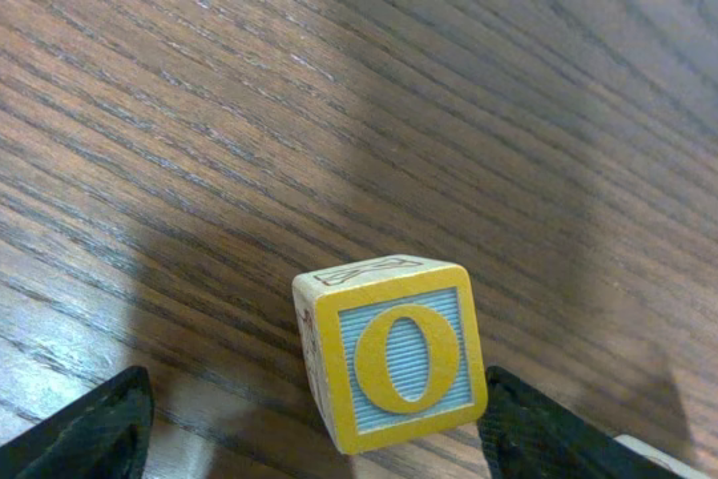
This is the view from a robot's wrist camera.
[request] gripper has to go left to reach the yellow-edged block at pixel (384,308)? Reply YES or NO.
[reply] NO
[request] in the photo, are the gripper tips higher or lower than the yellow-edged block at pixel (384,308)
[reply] lower
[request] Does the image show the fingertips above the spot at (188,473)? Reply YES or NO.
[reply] YES
